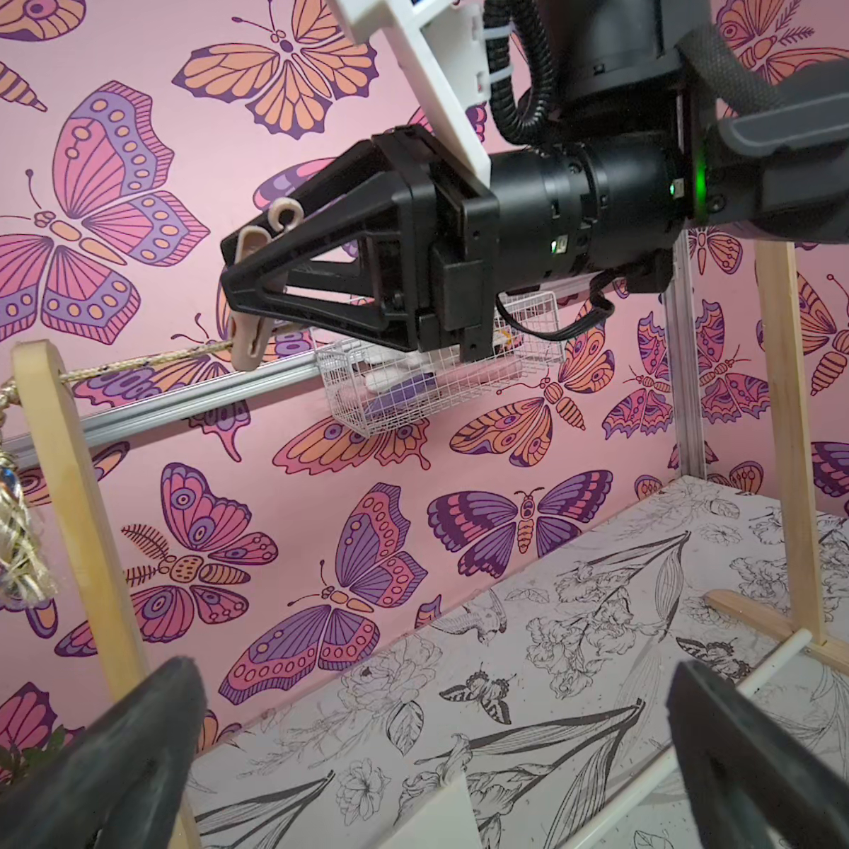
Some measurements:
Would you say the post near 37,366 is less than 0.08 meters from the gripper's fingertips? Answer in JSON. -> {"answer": false}
